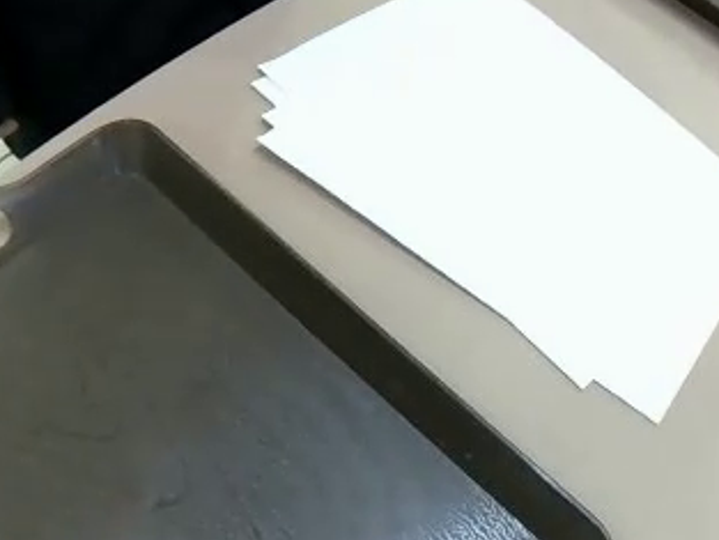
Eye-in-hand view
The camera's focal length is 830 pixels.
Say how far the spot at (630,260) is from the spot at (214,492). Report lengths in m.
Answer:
0.286 m
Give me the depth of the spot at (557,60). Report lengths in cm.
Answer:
58.8 cm
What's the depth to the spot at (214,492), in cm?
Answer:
39.5 cm
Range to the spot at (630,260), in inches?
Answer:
19.6 in
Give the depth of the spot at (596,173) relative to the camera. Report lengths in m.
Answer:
0.533 m
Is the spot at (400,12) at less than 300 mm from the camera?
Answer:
no
